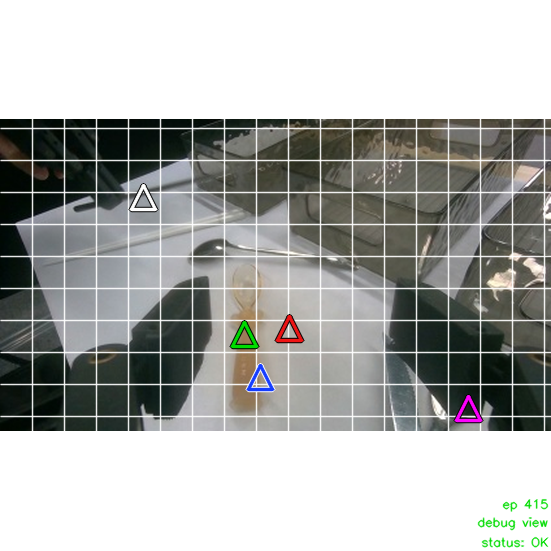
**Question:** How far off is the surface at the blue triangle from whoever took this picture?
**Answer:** 20.3cm

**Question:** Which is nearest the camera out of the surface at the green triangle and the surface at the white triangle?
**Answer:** The surface at the green triangle

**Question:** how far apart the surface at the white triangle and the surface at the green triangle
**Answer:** 32.7cm

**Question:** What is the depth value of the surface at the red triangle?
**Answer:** 23.0cm

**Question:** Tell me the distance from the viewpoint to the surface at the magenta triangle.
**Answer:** 7.3cm

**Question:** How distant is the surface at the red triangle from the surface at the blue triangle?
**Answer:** 4.6cm

